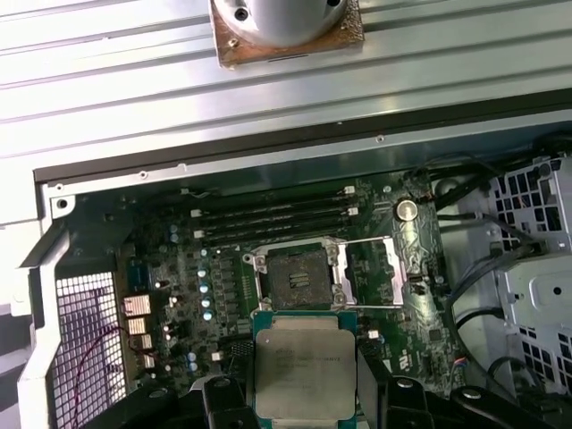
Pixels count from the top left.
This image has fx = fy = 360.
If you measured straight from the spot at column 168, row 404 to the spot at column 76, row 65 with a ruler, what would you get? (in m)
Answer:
0.407 m
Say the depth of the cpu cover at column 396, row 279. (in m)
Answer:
0.343 m
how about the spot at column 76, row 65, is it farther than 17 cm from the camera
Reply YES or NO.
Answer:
YES
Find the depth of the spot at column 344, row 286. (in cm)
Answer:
33.5 cm
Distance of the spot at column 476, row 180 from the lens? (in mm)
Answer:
354 mm
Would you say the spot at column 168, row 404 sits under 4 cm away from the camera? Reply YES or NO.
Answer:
NO
